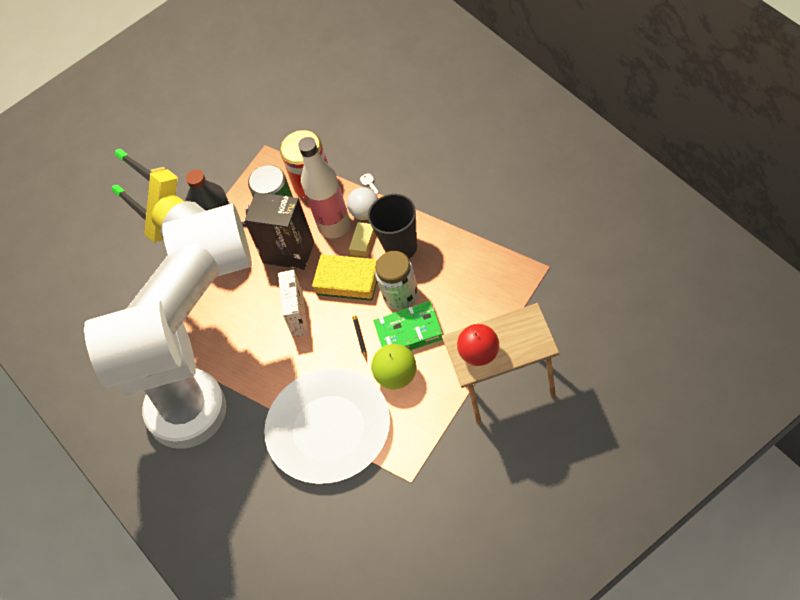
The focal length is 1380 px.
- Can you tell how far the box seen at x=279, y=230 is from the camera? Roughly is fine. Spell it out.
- Two hundred thirty centimetres
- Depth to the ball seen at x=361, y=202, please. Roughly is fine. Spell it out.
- Two hundred thirty-eight centimetres
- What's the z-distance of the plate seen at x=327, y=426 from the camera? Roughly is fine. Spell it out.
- Two hundred twenty-two centimetres
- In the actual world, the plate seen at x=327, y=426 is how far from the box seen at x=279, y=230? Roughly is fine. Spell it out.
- Thirty-four centimetres
